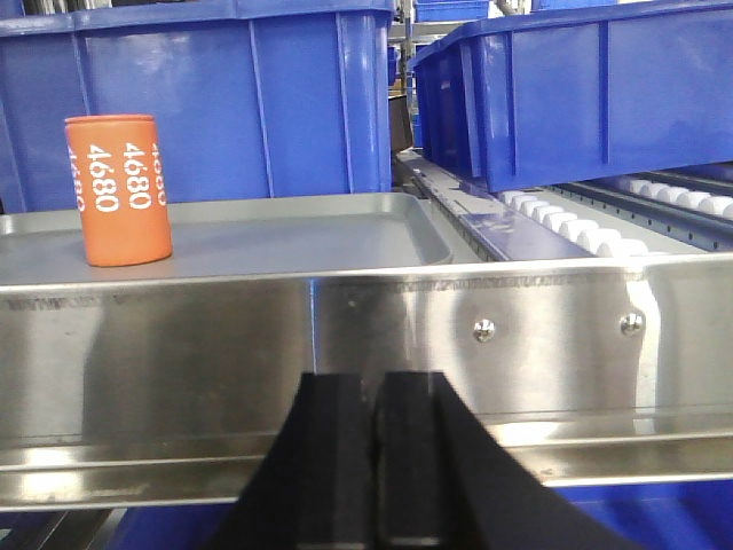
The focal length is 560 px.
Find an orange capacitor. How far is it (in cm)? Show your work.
Position in the image: (117, 189)
Edge pixels: (109, 114), (129, 264)
Size in pixels = √((129 - 109)² + (264 - 114)²) = 151 px
Physical size ≈ 8.5 cm
Depth = focal length · physical size / size in pixels = 560 · 8.5 / 151 = 31.5 cm
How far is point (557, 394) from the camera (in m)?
0.21
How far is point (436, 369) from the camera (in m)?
0.18
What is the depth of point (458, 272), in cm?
19.9
